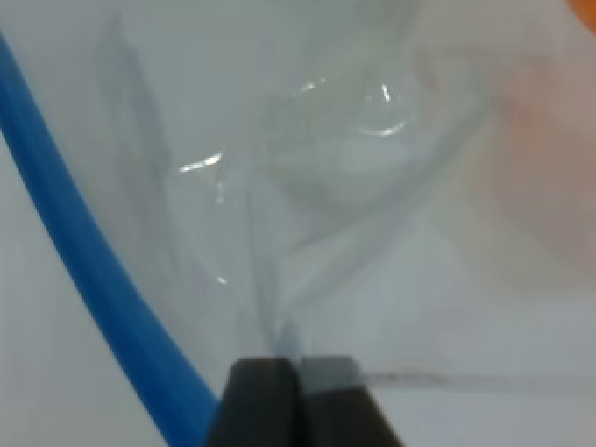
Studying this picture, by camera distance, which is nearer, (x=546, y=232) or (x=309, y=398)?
(x=309, y=398)

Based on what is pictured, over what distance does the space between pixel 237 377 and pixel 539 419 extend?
209 mm

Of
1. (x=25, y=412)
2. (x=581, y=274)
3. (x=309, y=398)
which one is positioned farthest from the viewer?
(x=25, y=412)

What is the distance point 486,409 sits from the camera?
31.2cm

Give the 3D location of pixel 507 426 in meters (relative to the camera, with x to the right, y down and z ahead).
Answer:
(0.059, 0.057, 0.308)

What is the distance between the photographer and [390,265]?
328 mm

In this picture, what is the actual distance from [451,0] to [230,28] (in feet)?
0.27

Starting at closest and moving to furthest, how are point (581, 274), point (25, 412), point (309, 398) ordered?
point (309, 398)
point (581, 274)
point (25, 412)

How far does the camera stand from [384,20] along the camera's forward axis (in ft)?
1.08

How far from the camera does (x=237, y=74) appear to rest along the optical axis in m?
0.36

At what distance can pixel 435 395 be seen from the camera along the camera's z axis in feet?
1.05

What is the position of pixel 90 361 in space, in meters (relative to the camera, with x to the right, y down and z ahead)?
(-0.078, 0.052, 0.398)

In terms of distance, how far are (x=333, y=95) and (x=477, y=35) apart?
52 mm

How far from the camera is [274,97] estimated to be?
0.35 m

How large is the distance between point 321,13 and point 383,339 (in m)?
0.11

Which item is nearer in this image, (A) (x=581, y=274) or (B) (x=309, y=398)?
(B) (x=309, y=398)

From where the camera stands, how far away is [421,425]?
324 millimetres

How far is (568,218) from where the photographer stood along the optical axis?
0.977 feet

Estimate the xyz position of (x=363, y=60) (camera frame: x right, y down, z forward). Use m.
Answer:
(0.021, -0.052, 0.333)

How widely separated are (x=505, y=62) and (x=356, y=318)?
91 mm

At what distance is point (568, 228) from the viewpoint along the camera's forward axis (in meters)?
0.30
